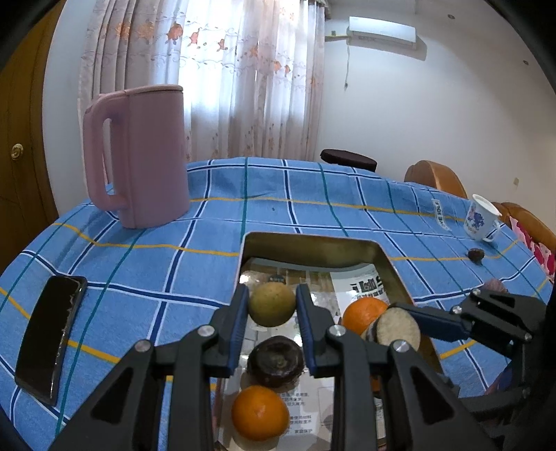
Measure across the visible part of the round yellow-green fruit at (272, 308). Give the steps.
True size: about 2.5 cm
Opposite edges: (272, 281), (272, 327)
Size in the image = 327 - 281 = 46 px
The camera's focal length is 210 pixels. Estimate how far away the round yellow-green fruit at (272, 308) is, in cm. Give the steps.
Depth = focal length * true size / size in the image = 210 * 2.5 / 46 = 11.4 cm
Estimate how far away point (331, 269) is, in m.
0.24
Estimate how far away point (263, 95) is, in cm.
128.4
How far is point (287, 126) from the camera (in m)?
1.85
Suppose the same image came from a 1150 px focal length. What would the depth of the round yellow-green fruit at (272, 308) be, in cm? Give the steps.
Depth = focal length * true size / size in the image = 1150 * 2.5 / 46 = 62.5 cm
